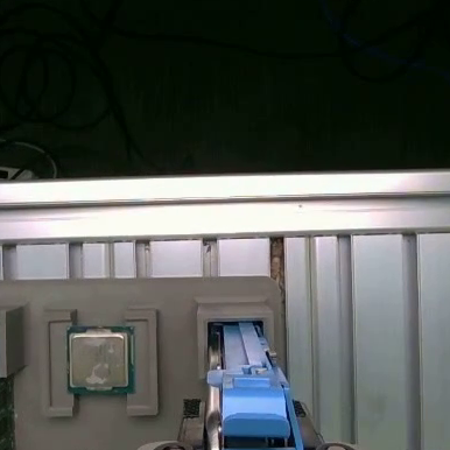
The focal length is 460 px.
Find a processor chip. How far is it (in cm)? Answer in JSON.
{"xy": [99, 351], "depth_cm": 25.4}
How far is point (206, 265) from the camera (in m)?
0.28
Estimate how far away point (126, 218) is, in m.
0.28
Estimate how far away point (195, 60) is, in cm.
111.2
